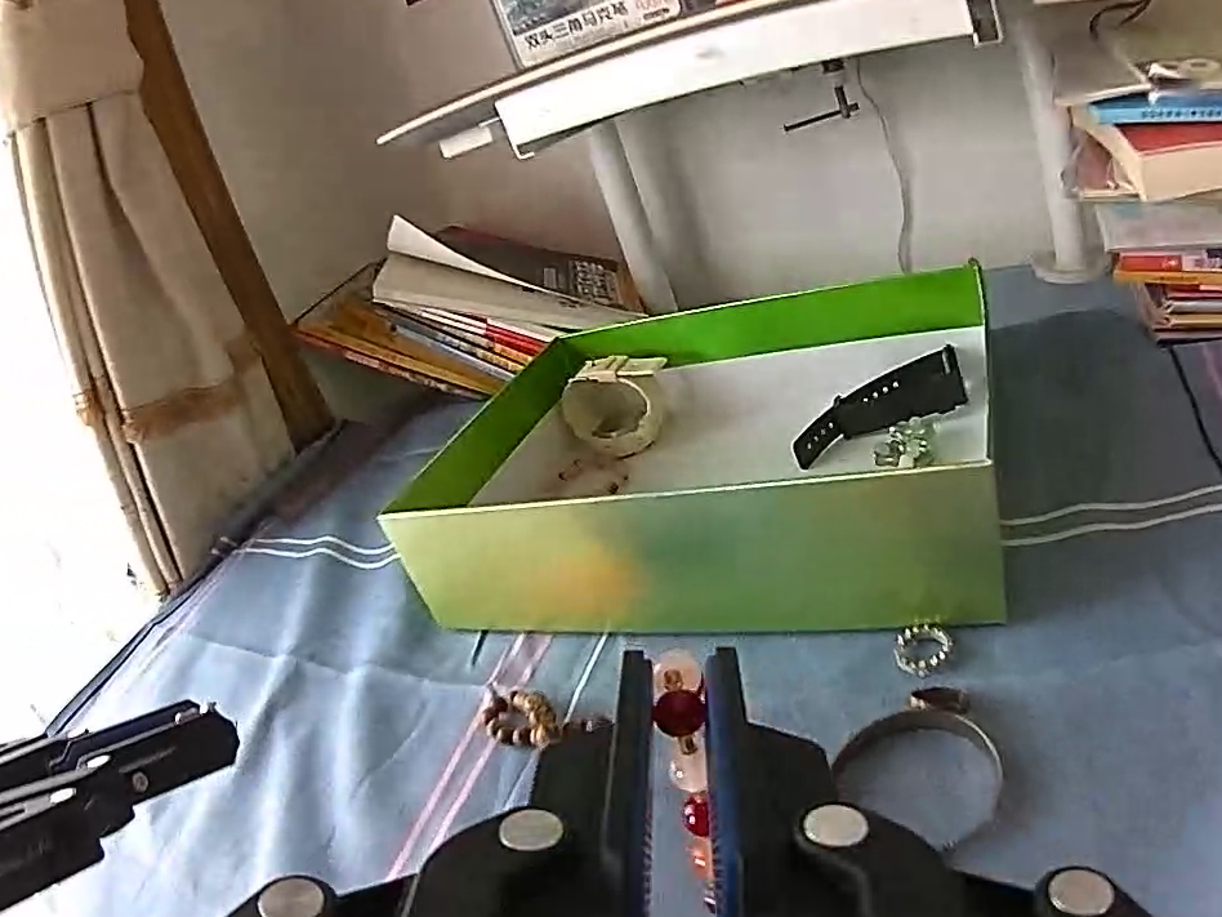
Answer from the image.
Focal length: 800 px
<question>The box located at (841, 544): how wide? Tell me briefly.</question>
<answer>Somewhere near 293 mm.</answer>
